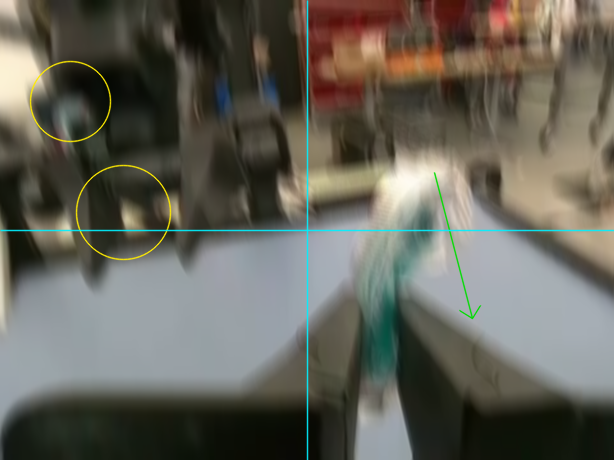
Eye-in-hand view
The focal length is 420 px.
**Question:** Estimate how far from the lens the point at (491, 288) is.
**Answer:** That's 48.9 centimetres.

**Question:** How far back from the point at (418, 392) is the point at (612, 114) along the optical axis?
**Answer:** About 354.7 centimetres.

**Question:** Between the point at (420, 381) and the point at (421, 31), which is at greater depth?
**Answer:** That would be the point at (421, 31).

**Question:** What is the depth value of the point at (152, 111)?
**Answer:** About 27.0 centimetres.

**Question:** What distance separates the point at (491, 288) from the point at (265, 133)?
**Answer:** Estimated: 35.5 centimetres.

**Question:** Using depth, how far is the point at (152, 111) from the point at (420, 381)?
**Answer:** That's roughly 24.8 centimetres.

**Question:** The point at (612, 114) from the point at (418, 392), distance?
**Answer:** It's about 467.2 centimetres.

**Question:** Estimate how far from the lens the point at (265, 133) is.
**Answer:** Roughly 28.1 centimetres.

